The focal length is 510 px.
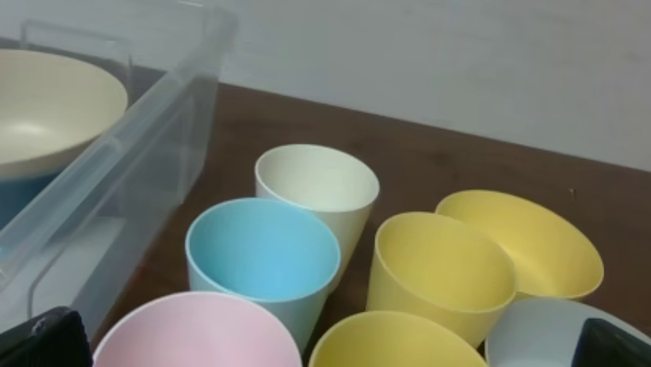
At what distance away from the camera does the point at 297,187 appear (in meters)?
0.349

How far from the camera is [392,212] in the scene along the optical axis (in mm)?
445

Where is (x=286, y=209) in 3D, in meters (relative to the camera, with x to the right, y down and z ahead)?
(-0.021, 0.014, 0.281)

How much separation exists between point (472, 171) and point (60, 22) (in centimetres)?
41.0

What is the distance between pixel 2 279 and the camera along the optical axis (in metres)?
0.148

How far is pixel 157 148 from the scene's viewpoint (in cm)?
29.9

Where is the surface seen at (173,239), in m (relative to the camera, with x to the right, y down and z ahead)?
(-0.110, 0.040, 0.368)

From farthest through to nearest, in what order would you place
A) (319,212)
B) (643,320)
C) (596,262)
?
(643,320) → (596,262) → (319,212)

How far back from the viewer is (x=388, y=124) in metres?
0.599

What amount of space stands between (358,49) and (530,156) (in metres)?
0.235

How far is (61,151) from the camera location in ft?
0.957

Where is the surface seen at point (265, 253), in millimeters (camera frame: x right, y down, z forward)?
(-34, 40, 293)

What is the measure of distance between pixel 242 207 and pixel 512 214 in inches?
9.31

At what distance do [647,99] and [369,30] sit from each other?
0.321 m

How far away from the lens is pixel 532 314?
308 millimetres

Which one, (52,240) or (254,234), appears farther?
(254,234)

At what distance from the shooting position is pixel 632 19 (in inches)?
20.66

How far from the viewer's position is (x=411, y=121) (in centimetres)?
61.5

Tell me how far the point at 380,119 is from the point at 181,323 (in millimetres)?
427

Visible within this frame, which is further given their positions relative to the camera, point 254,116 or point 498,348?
point 254,116

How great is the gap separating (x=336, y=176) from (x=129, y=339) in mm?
179

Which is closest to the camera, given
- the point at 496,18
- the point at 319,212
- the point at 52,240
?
the point at 52,240

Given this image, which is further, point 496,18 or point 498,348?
point 496,18
